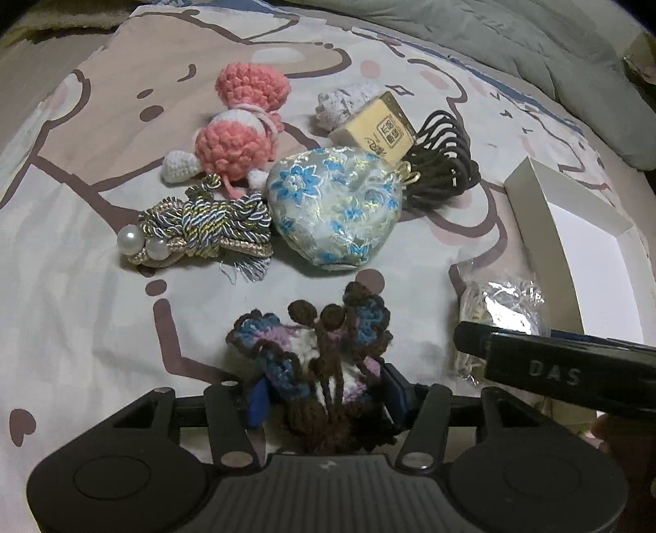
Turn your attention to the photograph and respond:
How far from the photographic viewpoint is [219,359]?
0.17m

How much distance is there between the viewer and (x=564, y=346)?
0.08 m

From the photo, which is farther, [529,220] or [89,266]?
[529,220]

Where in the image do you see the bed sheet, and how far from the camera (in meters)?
(82,287), 0.160 meters

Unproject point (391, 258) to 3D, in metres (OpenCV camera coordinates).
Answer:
(0.047, -0.030, 0.217)

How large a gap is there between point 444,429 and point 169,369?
15.1 centimetres

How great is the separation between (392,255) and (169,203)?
0.16m

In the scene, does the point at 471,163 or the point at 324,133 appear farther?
the point at 324,133

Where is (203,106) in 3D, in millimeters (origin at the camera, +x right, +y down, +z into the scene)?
(-119, -188, 237)

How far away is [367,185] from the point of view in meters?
0.19

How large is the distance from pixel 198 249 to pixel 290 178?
0.239ft

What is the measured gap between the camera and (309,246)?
18.0 centimetres

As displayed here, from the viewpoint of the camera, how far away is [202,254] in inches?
6.99

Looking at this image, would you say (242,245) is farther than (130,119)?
No

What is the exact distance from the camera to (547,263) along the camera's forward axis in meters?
0.23

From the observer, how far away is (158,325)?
16.7 centimetres

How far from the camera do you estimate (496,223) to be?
0.26m

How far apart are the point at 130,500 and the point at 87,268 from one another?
18.8 cm
